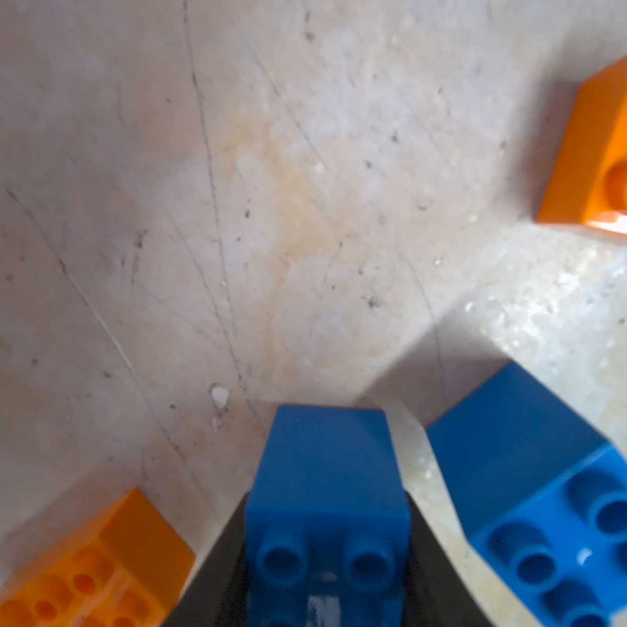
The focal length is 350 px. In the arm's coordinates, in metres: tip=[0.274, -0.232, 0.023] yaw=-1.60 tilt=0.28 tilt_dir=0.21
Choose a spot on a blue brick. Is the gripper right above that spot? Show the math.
Blue brick: at (327, 504)
Where the gripper would land: (324, 508)
Error right in the image ≈ 0.002 m
Error up in the image ≈ 0.021 m
Image right, in the arm's axes = (cos(yaw), sin(yaw)) = (cos(-1.60), sin(-1.60)) = (-0.029, -1.000)
Image up, in the arm's axes = (-sin(yaw), cos(yaw)) = (1.000, -0.029)
Move = error right · image right + error up · image up = 0.002 · (-0.029, -1.000) + 0.021 · (1.000, -0.029) = (0.021, -0.003) m
New position = tip + move = (0.274, -0.232) + (0.021, -0.003) = (0.295, -0.235) m
Distance to move = √(0.021² + (-0.003)²) = 0.021 m
Lined up (within 0.02 m)? 0.021 ≥ 0.02, so no
